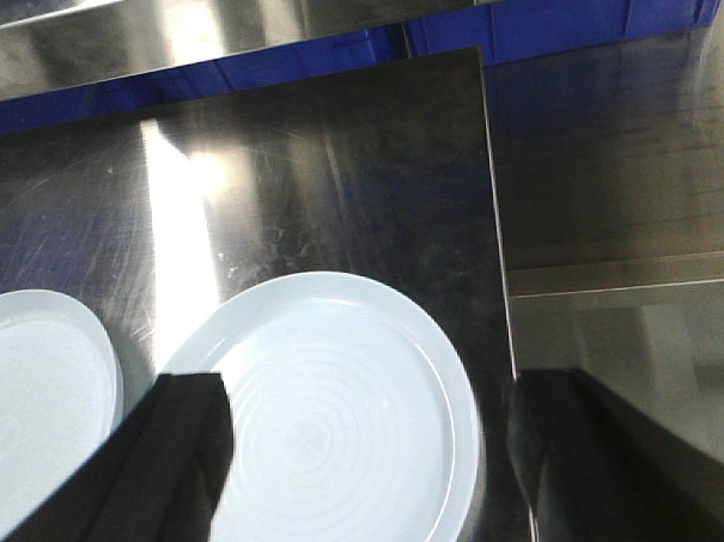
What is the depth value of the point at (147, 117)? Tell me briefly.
It's roughly 0.477m from the lens.
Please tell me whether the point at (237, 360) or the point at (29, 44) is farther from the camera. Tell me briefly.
The point at (29, 44), it's more distant.
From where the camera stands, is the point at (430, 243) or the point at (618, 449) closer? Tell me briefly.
The point at (618, 449), it seems.
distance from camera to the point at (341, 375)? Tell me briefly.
Somewhere near 0.324m.
